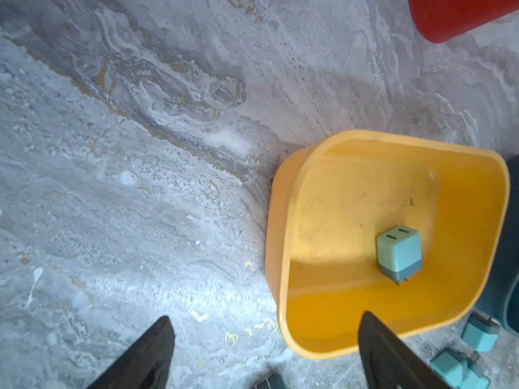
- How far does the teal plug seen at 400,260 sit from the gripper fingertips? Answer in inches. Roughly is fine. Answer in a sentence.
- Right now, the teal plug seen at 400,260 is 8 in from the gripper tips.
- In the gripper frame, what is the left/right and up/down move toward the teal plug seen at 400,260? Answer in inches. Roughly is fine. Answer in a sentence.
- The sideways and vertical offset from the gripper's axis to the teal plug seen at 400,260 is 6 in right and 3 in down.
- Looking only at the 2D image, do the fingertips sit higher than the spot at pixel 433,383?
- Yes.
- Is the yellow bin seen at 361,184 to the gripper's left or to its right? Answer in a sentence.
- The side of the gripper that the yellow bin is on is the right.
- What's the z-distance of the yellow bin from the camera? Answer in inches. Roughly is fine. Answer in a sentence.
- The distance from the camera to the yellow bin is 9 in.
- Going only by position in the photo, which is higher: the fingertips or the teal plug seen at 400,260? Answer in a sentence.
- The teal plug seen at 400,260 is higher in the photo.
